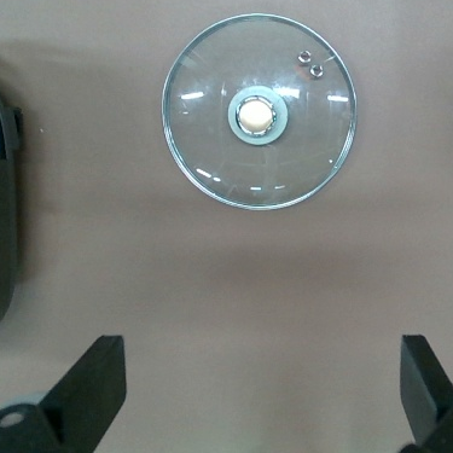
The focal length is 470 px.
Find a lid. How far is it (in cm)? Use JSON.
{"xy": [259, 109], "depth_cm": 52.7}
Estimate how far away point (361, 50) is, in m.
0.570
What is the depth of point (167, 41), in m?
0.569
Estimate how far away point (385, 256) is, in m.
0.611
